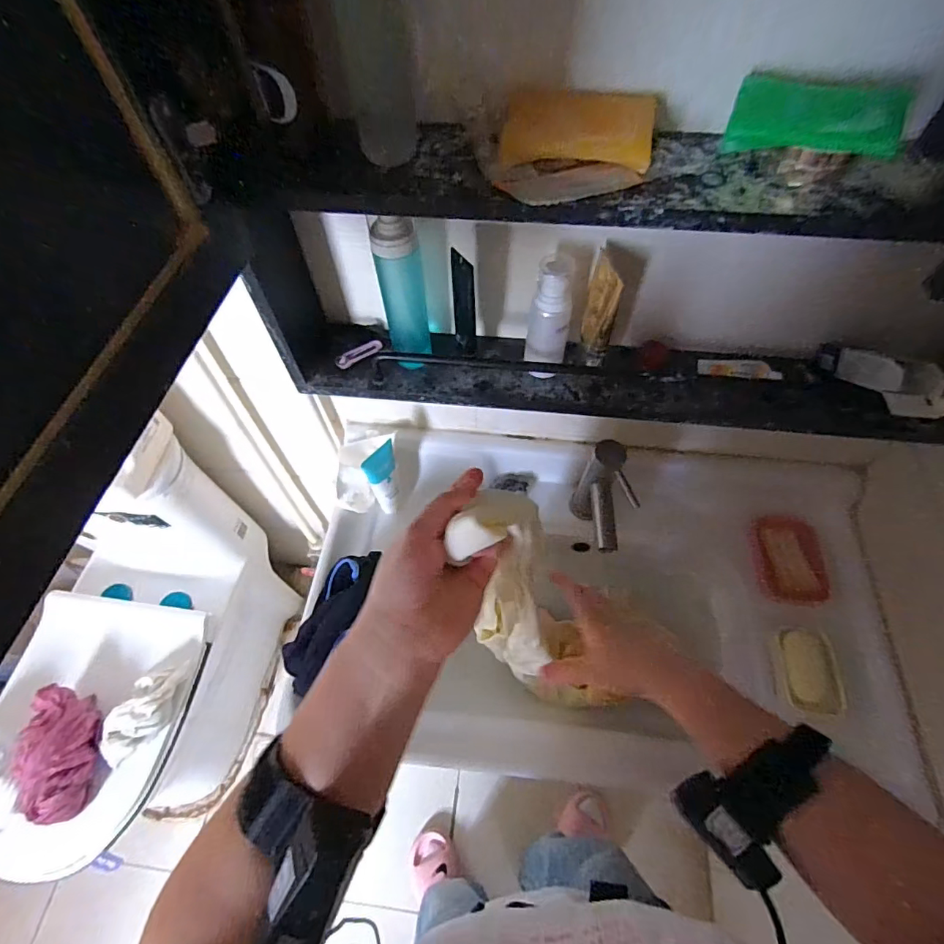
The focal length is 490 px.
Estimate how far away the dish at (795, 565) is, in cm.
74.8
